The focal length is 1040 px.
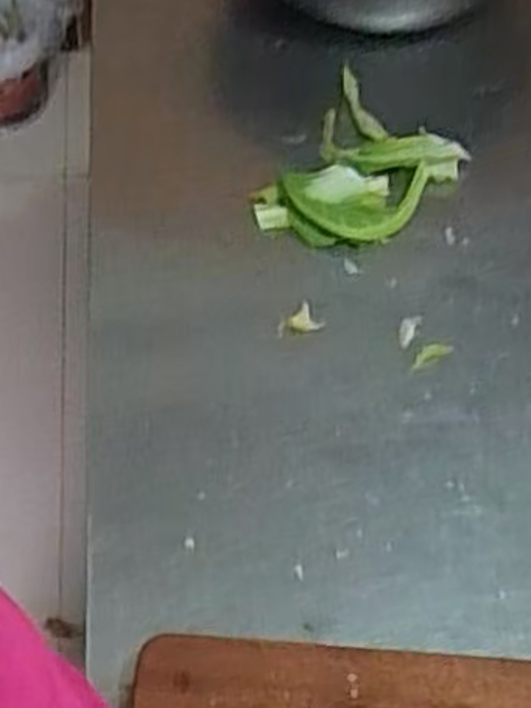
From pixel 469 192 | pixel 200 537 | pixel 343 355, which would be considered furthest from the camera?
pixel 469 192

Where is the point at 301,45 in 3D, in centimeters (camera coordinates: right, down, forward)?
(2.6, -23.9, 85.1)

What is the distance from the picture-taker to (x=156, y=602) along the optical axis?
1.854 ft

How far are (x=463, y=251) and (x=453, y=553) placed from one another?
0.771 ft

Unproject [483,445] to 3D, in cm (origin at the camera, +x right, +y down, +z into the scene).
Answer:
(13.1, 5.7, 64.6)

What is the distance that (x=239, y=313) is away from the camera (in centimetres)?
71.4

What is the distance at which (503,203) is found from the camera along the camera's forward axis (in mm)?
772

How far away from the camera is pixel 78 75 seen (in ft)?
6.020

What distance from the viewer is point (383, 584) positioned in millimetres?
585

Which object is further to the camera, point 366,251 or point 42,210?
point 42,210

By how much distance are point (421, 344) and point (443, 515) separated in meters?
0.123

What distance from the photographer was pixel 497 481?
630 mm

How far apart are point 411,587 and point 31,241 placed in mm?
1413

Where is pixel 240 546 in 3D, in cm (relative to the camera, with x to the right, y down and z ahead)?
(-1.4, 11.1, 59.4)

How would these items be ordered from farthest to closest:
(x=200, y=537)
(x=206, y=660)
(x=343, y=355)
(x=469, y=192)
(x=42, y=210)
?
(x=42, y=210) → (x=469, y=192) → (x=343, y=355) → (x=200, y=537) → (x=206, y=660)

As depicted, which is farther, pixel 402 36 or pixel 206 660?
pixel 402 36

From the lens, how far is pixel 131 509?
1.990ft

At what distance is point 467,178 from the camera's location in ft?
2.581

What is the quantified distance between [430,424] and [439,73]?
12.44 inches

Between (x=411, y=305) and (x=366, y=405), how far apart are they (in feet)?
0.276

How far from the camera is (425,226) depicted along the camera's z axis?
29.51 inches

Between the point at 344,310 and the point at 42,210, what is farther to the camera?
the point at 42,210

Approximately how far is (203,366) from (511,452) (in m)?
0.200
